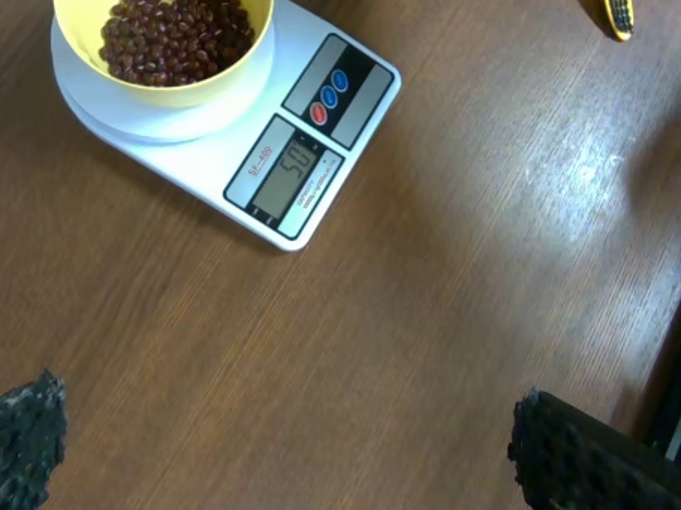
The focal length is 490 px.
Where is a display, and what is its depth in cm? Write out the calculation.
Pixel: (298, 159)
Edge pixels: (265, 210), (305, 148)
Span in pixels = sqrt((305 - 265)^2 + (210 - 148)^2) = 74 px
Actual span ≈ 4.9 cm
Depth = focal length * actual span / span in pixels = 490 * 4.9 / 74 = 32.4 cm
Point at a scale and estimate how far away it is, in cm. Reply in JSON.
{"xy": [258, 150], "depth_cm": 31.7}
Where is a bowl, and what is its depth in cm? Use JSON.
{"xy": [84, 17], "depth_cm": 28.1}
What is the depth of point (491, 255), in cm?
33.8
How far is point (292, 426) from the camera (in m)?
0.30
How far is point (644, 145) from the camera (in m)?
0.36
